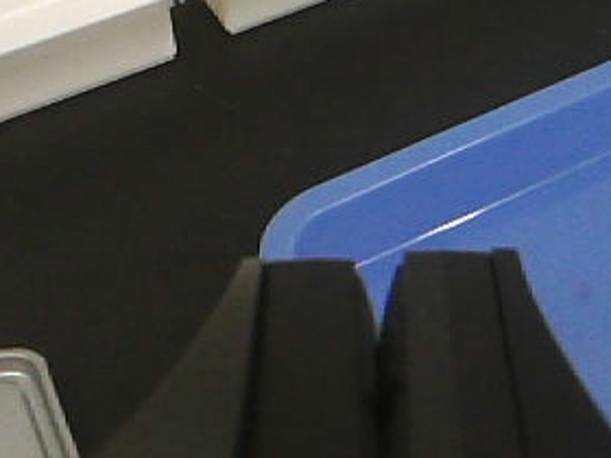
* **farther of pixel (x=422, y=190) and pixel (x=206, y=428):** pixel (x=422, y=190)
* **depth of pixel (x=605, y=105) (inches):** 17.9
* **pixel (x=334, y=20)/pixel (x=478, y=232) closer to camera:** pixel (x=478, y=232)
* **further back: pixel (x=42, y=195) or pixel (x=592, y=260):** pixel (x=42, y=195)
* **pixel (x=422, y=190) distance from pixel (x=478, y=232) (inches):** 1.2
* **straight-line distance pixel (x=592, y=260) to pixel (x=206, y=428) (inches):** 14.1
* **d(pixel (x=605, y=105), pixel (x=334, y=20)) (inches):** 6.5
